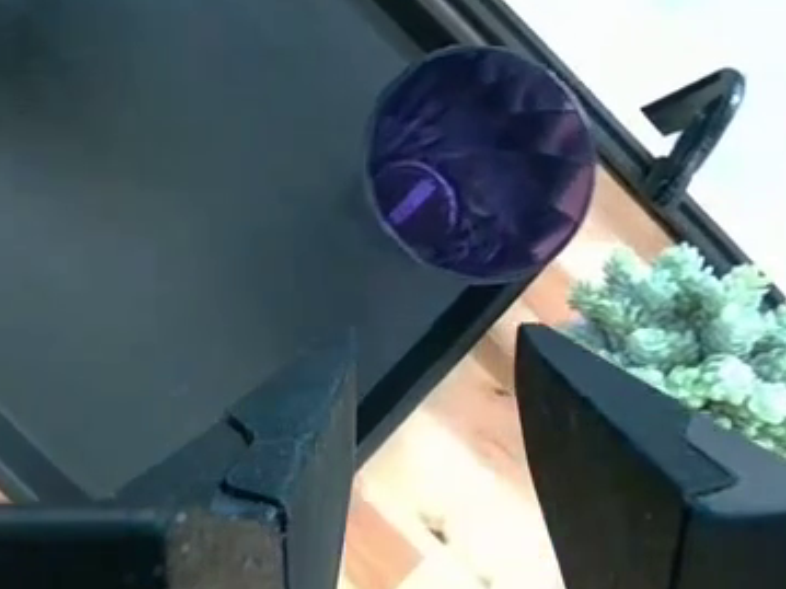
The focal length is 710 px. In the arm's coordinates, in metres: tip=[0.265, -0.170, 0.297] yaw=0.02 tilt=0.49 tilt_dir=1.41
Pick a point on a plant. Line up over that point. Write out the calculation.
Plant: pixel (741, 357)
Spot straight below the gripper: (346, 326)
Gap right in the picture ≈ 0.170 m
Gap up in the picture ≈ -0.013 m
Picture right, in the arm's axes = (cos(yaw), sin(yaw)) = (cos(0.02), sin(0.02)) = (1.000, 0.020)
Picture up, in the arm's axes = (-sin(yaw), cos(yaw)) = (-0.020, 1.000)
Move = gap right * picture right + gap up * picture up = 0.170 * (1.000, 0.020) + (-0.013) * (-0.020, 1.000) = (0.170, -0.010) m
Goal = tip + move = (0.265, -0.170) + (0.170, -0.010) = (0.435, -0.180) m
Distance to move = sqrt(0.170^2 + (-0.010)^2) = 0.170 m
Already lined up (within 0.02 m)? 0.170 >= 0.02, so no
